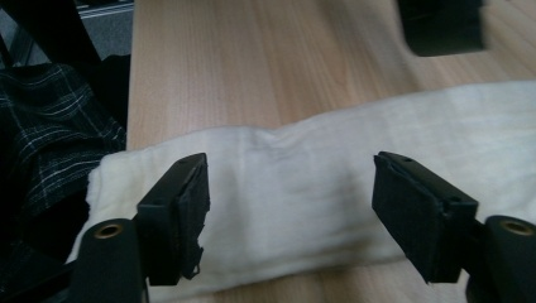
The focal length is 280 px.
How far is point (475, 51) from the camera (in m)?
0.10
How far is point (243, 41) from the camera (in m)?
0.17
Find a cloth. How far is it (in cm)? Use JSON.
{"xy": [292, 222], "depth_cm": 12.1}
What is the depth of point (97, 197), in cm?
12.4
